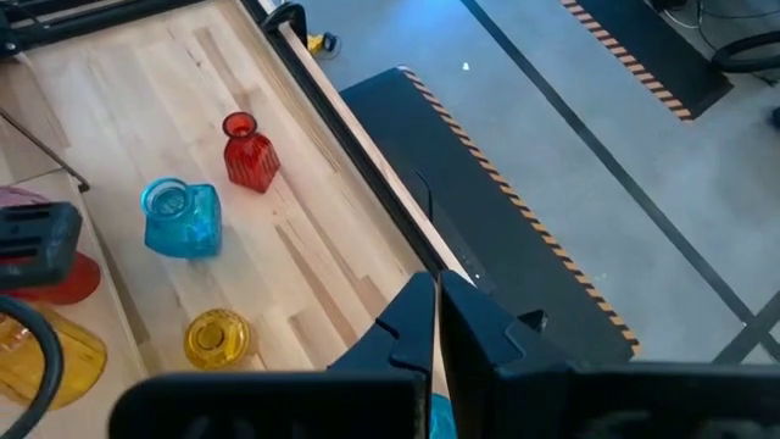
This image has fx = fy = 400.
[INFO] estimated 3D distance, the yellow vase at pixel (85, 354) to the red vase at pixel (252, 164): 251 mm
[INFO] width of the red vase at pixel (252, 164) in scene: 58 mm
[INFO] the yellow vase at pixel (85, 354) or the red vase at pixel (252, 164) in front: the yellow vase
